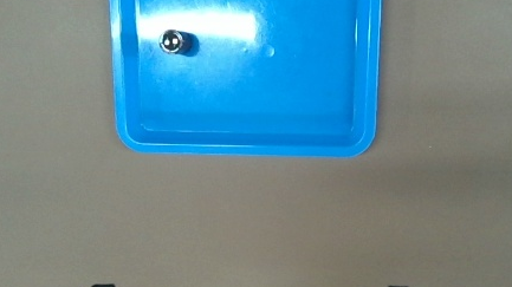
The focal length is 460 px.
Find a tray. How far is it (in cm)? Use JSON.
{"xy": [124, 52], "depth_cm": 58.5}
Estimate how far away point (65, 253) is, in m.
0.66
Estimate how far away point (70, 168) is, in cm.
63.7
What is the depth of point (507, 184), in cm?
60.8
